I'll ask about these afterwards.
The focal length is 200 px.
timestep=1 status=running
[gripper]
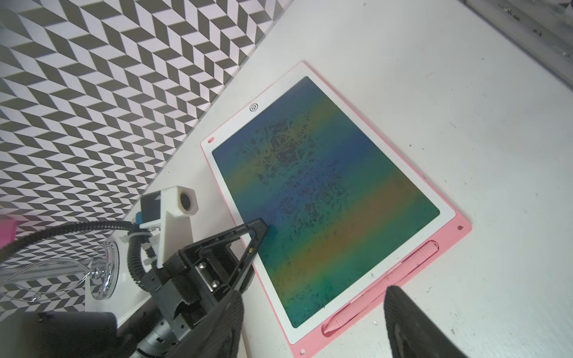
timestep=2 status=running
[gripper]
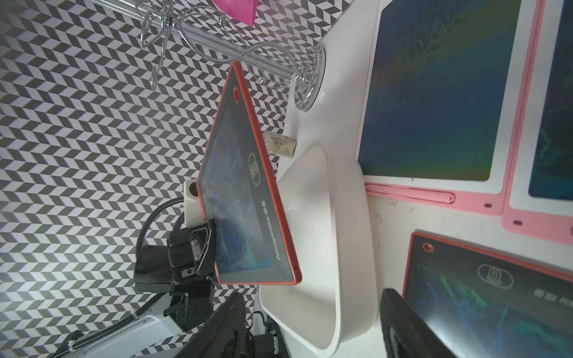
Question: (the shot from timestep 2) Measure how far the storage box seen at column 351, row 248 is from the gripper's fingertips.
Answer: Something like 13.8 centimetres.

